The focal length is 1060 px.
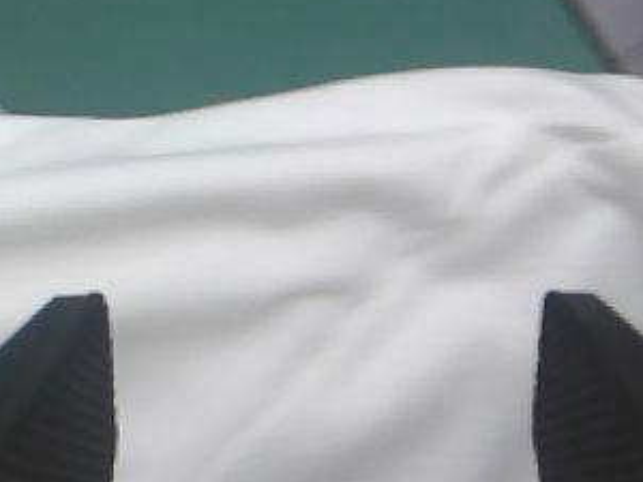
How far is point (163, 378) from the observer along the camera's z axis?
275 millimetres

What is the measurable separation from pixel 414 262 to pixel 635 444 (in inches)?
7.16

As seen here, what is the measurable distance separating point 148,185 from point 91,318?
0.536 ft

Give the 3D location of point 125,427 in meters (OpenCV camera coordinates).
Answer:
(-0.050, 0.047, 0.280)

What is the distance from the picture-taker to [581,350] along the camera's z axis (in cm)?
10.6

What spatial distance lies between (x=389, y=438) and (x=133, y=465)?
0.06 m

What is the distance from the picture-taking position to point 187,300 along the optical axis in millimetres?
274

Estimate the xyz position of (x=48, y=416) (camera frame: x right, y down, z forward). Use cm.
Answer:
(-2.5, 1.6, 10.0)

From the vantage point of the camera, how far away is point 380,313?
0.899 feet

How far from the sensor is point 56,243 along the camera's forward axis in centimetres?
27.6

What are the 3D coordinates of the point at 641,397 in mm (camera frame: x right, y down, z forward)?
(28, 13, 96)

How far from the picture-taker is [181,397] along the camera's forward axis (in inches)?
10.79

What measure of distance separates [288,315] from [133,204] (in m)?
0.05

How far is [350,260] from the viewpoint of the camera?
0.900ft

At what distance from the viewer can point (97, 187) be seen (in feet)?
0.90

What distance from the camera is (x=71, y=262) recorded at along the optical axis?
0.28 metres
